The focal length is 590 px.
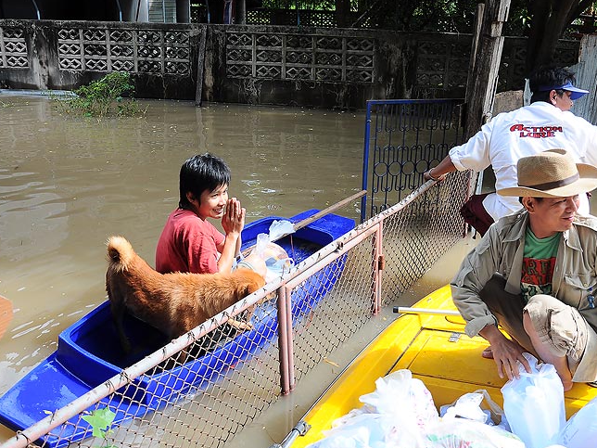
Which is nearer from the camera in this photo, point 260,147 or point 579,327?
point 579,327

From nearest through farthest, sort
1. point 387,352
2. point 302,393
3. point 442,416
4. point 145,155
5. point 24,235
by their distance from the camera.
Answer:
point 442,416 < point 387,352 < point 302,393 < point 24,235 < point 145,155

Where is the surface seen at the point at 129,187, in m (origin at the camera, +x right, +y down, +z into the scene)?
(-2.21, -0.47, 8.00)

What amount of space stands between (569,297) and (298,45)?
12534 millimetres

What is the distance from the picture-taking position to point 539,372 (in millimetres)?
2566

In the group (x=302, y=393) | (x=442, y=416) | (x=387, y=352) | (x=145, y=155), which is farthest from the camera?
(x=145, y=155)

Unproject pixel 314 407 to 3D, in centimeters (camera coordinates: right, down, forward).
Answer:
(7, 83, 265)

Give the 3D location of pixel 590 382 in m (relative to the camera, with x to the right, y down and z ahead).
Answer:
(1.46, 0.80, 2.86)

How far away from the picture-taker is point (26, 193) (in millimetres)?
7781

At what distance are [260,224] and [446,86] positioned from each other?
30.5ft

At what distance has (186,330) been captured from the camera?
10.8 feet

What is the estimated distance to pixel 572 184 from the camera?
8.25 ft

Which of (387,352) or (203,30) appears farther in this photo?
(203,30)

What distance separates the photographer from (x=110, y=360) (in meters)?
3.68

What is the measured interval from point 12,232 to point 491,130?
16.4ft

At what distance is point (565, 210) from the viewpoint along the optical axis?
8.45 ft

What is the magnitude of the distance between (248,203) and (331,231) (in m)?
2.19

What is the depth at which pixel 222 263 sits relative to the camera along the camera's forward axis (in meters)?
3.74

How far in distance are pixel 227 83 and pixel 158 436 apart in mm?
12343

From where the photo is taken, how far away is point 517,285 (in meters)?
2.95

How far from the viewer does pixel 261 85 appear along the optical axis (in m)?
14.7

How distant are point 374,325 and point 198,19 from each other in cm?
2162

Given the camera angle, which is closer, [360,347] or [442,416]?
[442,416]
